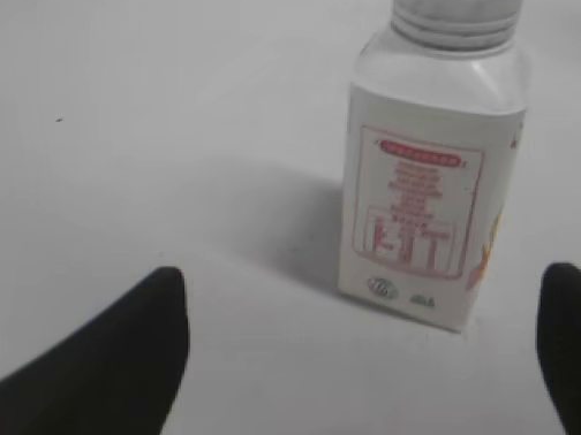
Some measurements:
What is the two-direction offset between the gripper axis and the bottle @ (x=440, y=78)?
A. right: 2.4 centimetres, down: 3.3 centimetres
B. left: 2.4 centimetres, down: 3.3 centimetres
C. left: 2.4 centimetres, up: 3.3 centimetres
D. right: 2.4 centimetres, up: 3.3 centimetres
D.

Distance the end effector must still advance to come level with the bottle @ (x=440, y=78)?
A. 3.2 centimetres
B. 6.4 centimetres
B.

